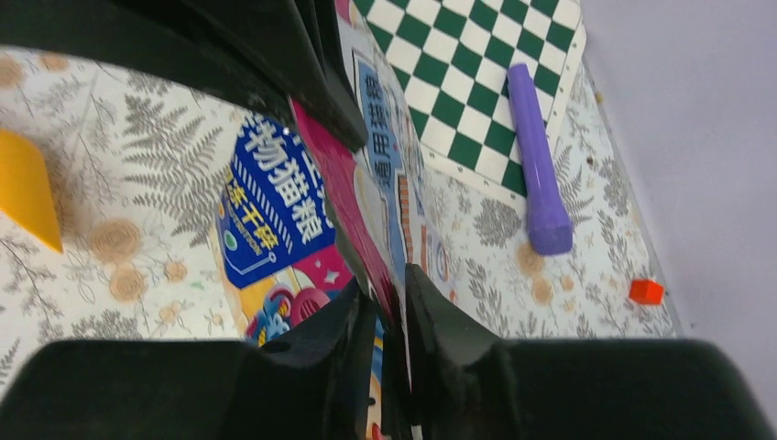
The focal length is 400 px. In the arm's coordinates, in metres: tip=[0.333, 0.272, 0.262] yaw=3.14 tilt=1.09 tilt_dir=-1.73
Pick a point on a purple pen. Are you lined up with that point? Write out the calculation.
Purple pen: at (549, 222)
Where the gripper would land if lowered vertically: (390, 273)
Error right in the image ≈ 0.245 m
Error up in the image ≈ 0.075 m
Image right, in the arm's axes = (cos(yaw), sin(yaw)) = (cos(3.14), sin(3.14)) = (-1.000, 0.002)
Image up, in the arm's axes = (-sin(yaw), cos(yaw)) = (-0.002, -1.000)
Move = error right × image right + error up × image up = 0.245 × (-1.000, 0.002) + 0.075 × (-0.002, -1.000) = (-0.245, -0.075) m
New position = tip + move = (0.333, 0.272) + (-0.245, -0.075) = (0.088, 0.197) m
Distance to move = √((-0.245)² + (-0.075)²) = 0.256 m
Lined up (within 0.02 m)? 0.256 ≥ 0.02, so no
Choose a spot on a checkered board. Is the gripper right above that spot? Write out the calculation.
Checkered board: at (452, 41)
Where the gripper would land if lowered vertically: (390, 273)
Error right in the image ≈ 0.152 m
Error up in the image ≈ 0.303 m
Image right, in the arm's axes = (cos(yaw), sin(yaw)) = (cos(3.14), sin(3.14)) = (-1.000, 0.002)
Image up, in the arm's axes = (-sin(yaw), cos(yaw)) = (-0.002, -1.000)
Move = error right × image right + error up × image up = 0.152 × (-1.000, 0.002) + 0.303 × (-0.002, -1.000) = (-0.153, -0.303) m
New position = tip + move = (0.333, 0.272) + (-0.153, -0.303) = (0.180, -0.031) m
Distance to move = √((-0.153)² + (-0.303)²) = 0.339 m
Lined up (within 0.02 m)? 0.339 ≥ 0.02, so no
